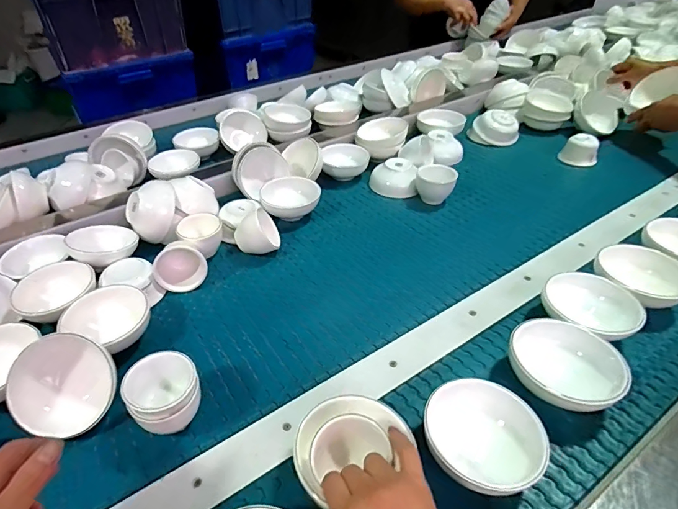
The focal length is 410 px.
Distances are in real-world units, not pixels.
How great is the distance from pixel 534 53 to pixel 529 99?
47.3 cm

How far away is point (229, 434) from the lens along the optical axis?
1.504ft

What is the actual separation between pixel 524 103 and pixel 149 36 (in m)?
1.146

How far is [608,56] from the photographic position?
4.598 feet

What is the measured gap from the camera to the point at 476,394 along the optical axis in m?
0.454

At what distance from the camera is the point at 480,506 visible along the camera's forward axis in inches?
16.38

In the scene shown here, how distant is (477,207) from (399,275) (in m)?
0.266

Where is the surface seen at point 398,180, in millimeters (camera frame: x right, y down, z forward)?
(121, -154, 871)

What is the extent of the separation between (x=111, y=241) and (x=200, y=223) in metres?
0.155

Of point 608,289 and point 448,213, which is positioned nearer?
point 608,289

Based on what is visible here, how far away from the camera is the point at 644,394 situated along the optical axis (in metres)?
0.517

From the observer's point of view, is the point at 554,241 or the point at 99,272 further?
the point at 554,241

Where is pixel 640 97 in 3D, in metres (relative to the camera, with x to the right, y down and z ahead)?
(0.700, -0.367, 1.035)

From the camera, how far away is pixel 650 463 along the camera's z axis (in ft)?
1.357

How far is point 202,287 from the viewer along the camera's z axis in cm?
64.2

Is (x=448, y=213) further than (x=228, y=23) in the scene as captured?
No

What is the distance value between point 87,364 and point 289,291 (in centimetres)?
30.2

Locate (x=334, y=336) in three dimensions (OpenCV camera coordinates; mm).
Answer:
(-9, 117, 579)

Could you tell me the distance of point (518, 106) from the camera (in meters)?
1.160

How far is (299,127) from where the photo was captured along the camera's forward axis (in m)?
1.009

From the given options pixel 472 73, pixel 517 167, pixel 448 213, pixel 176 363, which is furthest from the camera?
pixel 472 73

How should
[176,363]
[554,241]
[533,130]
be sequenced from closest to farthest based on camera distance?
[176,363]
[554,241]
[533,130]

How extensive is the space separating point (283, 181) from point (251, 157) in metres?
0.081
